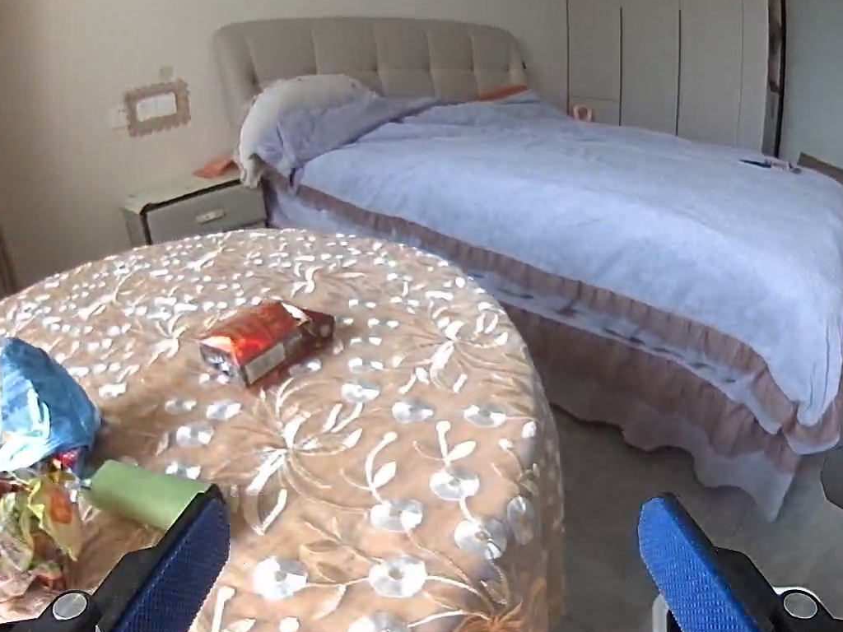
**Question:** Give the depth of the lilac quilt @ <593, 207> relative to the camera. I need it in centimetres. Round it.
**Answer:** 91 cm.

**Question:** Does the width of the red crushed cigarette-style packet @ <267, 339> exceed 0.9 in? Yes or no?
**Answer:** Yes.

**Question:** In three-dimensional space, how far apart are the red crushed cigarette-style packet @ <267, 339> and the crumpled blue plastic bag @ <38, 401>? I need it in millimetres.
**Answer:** 162 mm.

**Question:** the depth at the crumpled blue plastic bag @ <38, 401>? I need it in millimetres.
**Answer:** 230 mm.

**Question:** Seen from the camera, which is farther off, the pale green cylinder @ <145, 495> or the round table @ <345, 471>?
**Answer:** The round table.

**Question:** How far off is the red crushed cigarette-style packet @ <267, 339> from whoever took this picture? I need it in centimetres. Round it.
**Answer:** 33 cm.

